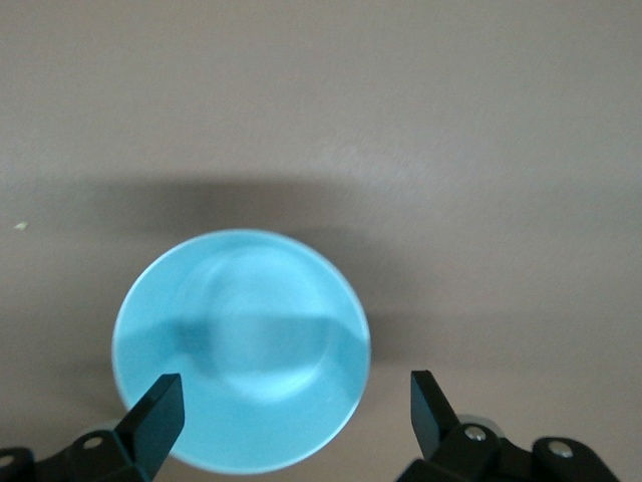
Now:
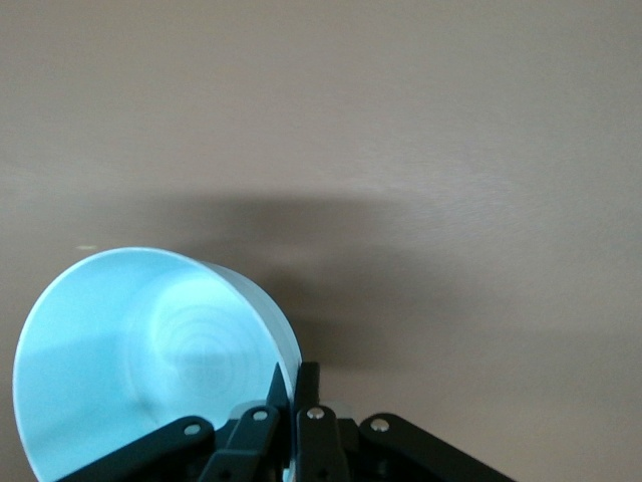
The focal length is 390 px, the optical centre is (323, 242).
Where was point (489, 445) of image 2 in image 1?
[469, 407]
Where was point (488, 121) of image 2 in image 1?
[460, 76]
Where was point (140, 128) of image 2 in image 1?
[77, 87]
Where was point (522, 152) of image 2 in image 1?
[495, 108]
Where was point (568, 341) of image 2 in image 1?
[542, 299]
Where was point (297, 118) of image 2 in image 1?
[259, 75]
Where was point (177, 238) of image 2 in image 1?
[129, 213]
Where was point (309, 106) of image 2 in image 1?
[272, 62]
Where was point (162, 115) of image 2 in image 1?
[102, 73]
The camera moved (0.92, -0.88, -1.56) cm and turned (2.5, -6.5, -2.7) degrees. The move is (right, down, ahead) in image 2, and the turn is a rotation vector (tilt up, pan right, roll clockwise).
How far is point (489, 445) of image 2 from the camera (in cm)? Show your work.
Same point in image 1: (469, 407)
Lens distortion: small
Without the rotation = (469, 407) rotated by (-2.5, 6.5, 2.7) degrees = (516, 445)
Disparity in x = 516 - 489 = 27 px
Pixels from centre = 516 - 323 = 193 px
Depth = (focal length * move right - pixels from centre * move ahead) / disparity = (390 * 0.92 - 193 * (-1.56)) / 27 = (358.8 - (-301.08)) / 27 = 659.88 / 27 = 24.4 cm
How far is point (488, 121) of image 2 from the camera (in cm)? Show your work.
Same point in image 1: (460, 76)
Lens distortion: small
Without the rotation = (460, 76) rotated by (-2.5, 6.5, 2.7) degrees = (517, 96)
Disparity in x = 517 - 488 = 29 px
Pixels from centre = 517 - 323 = 194 px
Depth = (focal length * move right - pixels from centre * move ahead) / disparity = (390 * 0.92 - 194 * (-1.56)) / 29 = (358.8 - (-302.64)) / 29 = 661.44 / 29 = 22.8 cm
